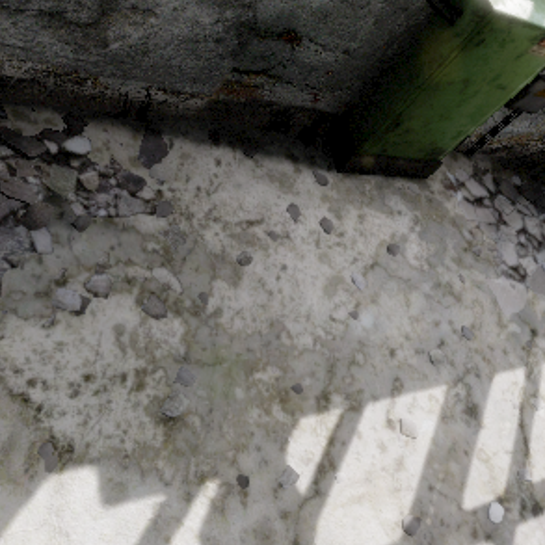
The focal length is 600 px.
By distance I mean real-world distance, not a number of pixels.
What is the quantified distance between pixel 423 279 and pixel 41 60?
13.9ft

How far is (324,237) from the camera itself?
19.8 feet

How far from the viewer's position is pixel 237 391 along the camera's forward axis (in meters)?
4.89

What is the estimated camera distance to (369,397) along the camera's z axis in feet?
17.8

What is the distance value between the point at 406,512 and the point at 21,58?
478 centimetres

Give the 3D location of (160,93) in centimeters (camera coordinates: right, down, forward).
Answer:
(-100, -166, 544)

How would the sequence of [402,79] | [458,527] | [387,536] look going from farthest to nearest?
[402,79] → [458,527] → [387,536]

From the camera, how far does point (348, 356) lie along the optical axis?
18.1ft

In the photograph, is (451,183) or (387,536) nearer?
(387,536)

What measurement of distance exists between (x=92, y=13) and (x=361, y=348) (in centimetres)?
364

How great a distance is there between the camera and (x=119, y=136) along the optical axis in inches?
215

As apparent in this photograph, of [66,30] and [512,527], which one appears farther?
[512,527]

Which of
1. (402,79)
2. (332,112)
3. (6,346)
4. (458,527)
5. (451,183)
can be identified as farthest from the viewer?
(451,183)

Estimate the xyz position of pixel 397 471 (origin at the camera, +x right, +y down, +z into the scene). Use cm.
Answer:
(110, 167, 522)

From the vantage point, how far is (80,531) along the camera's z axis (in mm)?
4035

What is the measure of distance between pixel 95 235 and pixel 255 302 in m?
1.44

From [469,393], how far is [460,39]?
136 inches

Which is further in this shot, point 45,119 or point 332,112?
point 332,112

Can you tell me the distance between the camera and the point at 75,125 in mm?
5262

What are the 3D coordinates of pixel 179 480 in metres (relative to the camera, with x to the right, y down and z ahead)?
(-0.61, 1.41, 4.42)

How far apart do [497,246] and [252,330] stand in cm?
378

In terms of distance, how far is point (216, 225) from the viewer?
550cm

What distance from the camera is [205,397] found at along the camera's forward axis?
4.75 metres
